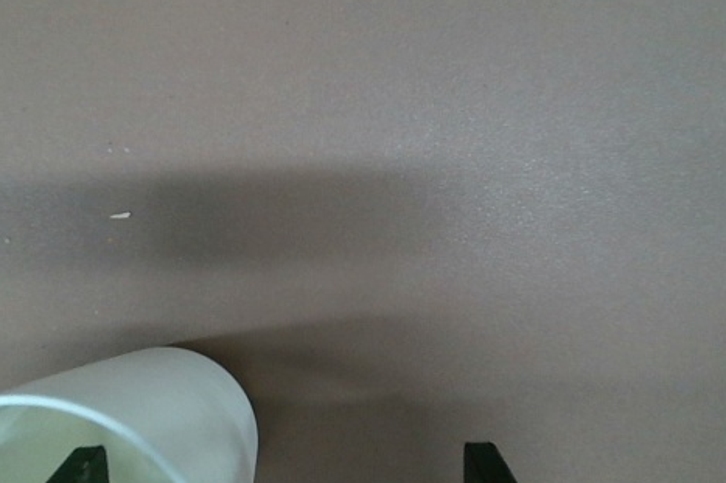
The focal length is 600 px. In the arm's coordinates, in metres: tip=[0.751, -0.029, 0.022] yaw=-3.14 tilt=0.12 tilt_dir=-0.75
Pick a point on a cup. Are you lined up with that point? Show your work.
Cup: pixel (171, 418)
Spot straight below the gripper: (297, 421)
Error right in the picture: about -0.020 m
Error up in the picture: about 0.021 m
Picture right, in the arm's axes = (cos(yaw), sin(yaw)) = (cos(-3.14), sin(-3.14)) = (-1.000, -0.002)
Picture up, in the arm's axes = (-sin(yaw), cos(yaw)) = (0.002, -1.000)
Move = error right * picture right + error up * picture up = -0.020 * (-1.000, -0.002) + 0.021 * (0.002, -1.000) = (0.020, -0.021) m
Target = tip + move = (0.751, -0.029) + (0.020, -0.021) = (0.771, -0.050) m
Distance to move = sqrt(0.020^2 + (-0.021)^2) = 0.029 m
Lined up (within 0.02 m)? 0.029 >= 0.02, so no
